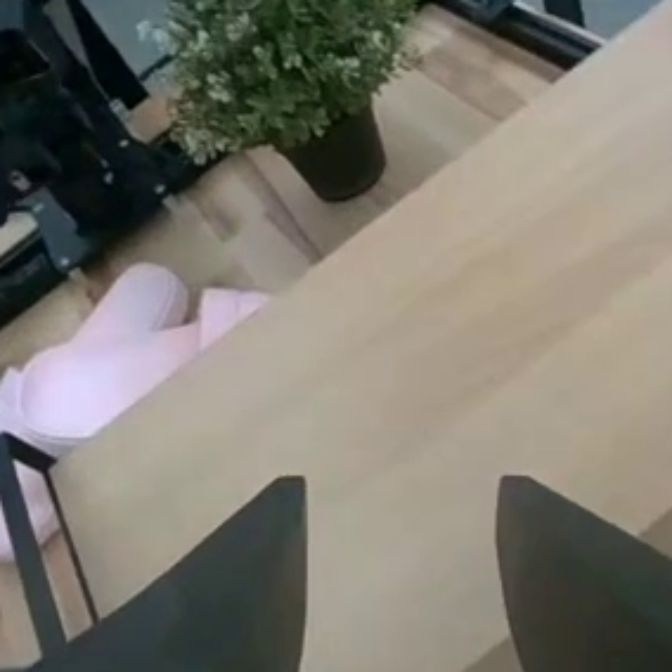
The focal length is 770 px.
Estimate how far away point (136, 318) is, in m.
0.600
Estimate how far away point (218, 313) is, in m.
0.508
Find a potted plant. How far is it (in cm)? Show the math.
Pixel: (289, 8)
Edges: (148, 28), (389, 78)
Apparent size = sqrt((389 - 148)^2 + (78 - 28)^2) = 246 px
Actual size ≈ 15.7 cm
Depth = focal length * actual size / apparent size = 770 * 15.7 / 246 = 49.1 cm
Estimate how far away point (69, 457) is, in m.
0.375
